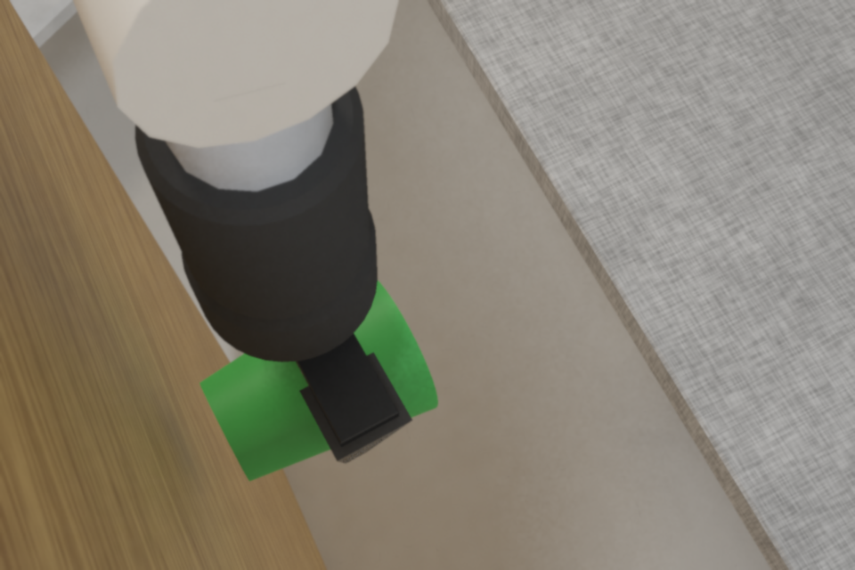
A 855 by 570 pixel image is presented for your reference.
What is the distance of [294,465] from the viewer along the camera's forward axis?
1380 millimetres

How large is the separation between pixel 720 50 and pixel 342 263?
0.481 m

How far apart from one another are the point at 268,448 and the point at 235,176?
0.236 metres

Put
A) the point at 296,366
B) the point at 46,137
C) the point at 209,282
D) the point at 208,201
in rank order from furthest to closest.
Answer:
1. the point at 46,137
2. the point at 296,366
3. the point at 209,282
4. the point at 208,201

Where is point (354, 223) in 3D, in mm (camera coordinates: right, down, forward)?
(-22, -19, 304)

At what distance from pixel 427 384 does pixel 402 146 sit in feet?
3.687

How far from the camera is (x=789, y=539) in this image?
1.887ft

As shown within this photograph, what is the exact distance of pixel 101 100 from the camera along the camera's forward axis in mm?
1614

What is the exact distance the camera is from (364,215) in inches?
12.38

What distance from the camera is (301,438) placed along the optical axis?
474mm

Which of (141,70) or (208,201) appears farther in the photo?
(208,201)

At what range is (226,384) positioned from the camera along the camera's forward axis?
18.65 inches

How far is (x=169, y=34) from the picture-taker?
184 mm

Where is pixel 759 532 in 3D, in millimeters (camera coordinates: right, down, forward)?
(194, 145, 589)

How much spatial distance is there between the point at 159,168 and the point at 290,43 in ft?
0.269

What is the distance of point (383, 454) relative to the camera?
1384mm

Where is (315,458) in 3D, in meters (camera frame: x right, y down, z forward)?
(-0.154, 0.238, 1.384)

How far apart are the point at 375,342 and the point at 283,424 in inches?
2.25

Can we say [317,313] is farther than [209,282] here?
Yes

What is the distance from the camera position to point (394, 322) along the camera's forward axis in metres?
0.475

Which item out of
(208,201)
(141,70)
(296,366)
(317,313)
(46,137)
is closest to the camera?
(141,70)

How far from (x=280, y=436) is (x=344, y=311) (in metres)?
0.147

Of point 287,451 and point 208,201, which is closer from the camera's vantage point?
point 208,201
